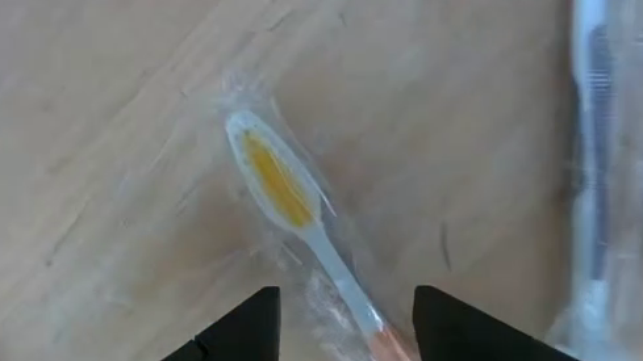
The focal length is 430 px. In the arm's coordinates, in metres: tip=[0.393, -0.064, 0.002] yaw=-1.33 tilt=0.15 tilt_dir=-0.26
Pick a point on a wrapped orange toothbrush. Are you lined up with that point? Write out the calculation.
Wrapped orange toothbrush: at (335, 271)
Going straight down, the gripper lands at: (344, 298)
Offset right in the image: about -0.002 m
Offset up in the image: about 0.008 m
Image right, in the arm's axes = (cos(yaw), sin(yaw)) = (cos(-1.33), sin(-1.33)) = (0.238, -0.971)
Image up, in the arm's axes = (-sin(yaw), cos(yaw)) = (0.971, 0.238)
Move = offset right * image right + offset up * image up = -0.002 * (0.238, -0.971) + 0.008 * (0.971, 0.238) = (0.007, 0.004) m
Goal = tip + move = (0.393, -0.064) + (0.007, 0.004) = (0.400, -0.060) m
Distance to move = sqrt(0.007^2 + 0.004^2) = 0.008 m
Lined up (within 0.02 m)? 0.008 < 0.02, so yes
